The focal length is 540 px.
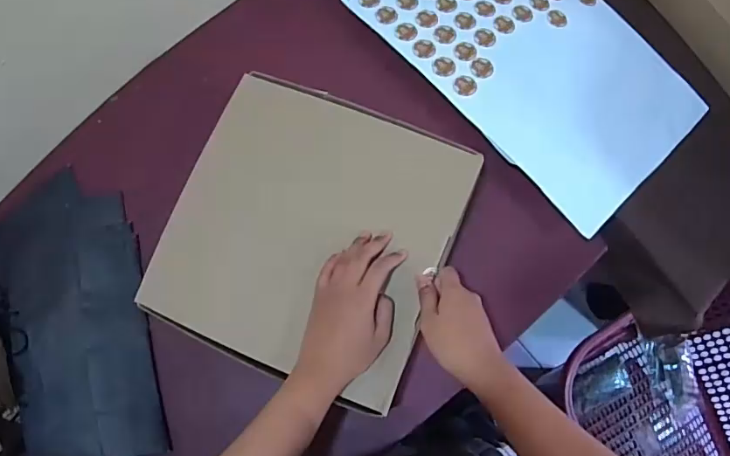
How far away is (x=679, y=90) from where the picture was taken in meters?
0.676

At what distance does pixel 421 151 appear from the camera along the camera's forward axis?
2.706ft

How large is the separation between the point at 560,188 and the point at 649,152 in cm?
15.4

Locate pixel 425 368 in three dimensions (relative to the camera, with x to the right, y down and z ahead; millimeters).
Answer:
(72, 169, 628)

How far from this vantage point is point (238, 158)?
2.359 ft

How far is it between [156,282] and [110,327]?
0.428 feet

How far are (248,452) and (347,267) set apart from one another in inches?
8.20

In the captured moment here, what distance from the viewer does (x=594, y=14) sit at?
2.348 feet

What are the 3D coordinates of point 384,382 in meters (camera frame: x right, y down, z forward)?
(0.019, 0.160, 0.538)

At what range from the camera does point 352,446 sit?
0.601 meters

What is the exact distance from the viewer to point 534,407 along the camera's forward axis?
429 millimetres

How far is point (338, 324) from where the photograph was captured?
19.93 inches

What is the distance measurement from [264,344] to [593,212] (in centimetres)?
42.6

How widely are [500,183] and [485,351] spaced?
29.6 cm

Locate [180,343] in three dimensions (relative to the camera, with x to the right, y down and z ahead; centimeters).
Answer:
(-24.2, 14.9, 66.1)

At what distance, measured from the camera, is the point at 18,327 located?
0.620 meters

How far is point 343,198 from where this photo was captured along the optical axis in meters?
0.794
